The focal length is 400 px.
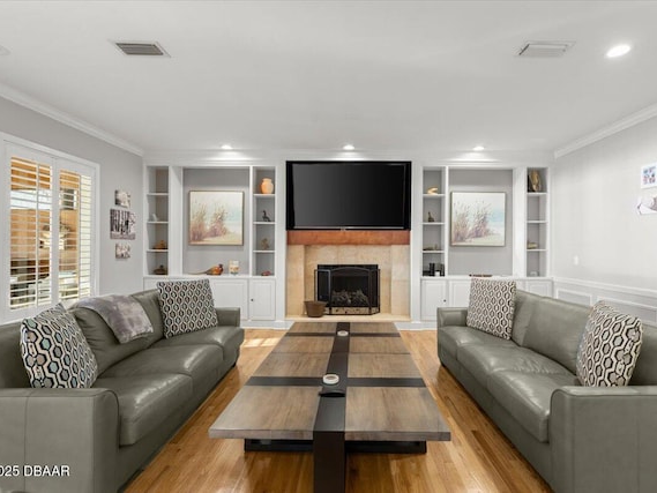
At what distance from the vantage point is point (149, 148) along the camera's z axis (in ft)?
19.8

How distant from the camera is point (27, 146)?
3951mm

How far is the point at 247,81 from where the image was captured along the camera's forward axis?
11.3 feet

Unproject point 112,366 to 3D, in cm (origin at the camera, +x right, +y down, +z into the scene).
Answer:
(-148, 83, 285)

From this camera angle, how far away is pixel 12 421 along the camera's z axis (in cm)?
188

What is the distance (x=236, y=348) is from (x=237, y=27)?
110 inches

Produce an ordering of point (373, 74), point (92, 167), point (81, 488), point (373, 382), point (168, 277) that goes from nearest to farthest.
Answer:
point (81, 488) → point (373, 382) → point (373, 74) → point (92, 167) → point (168, 277)

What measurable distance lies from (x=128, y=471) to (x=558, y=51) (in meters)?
3.73

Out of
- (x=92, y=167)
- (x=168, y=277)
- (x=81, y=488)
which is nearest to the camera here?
(x=81, y=488)

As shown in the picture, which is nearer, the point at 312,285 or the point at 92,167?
the point at 92,167

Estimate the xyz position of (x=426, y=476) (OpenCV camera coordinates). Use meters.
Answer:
(0.54, 1.27, 2.21)

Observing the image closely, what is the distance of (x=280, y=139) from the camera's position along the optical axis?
210 inches

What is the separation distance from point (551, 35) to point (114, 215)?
17.1ft

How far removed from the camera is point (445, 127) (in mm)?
4688

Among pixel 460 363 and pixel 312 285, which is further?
pixel 312 285

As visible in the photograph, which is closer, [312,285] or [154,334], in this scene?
[154,334]

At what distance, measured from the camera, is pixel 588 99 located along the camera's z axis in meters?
3.71

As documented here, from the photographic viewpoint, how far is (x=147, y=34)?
2.71 metres

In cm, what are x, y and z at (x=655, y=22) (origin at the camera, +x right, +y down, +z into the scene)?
(201, -138, 241)

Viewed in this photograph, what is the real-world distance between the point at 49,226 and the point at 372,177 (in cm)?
398

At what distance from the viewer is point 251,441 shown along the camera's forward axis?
8.32 feet

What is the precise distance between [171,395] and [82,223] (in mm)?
3257

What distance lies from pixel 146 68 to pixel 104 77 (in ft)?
1.57
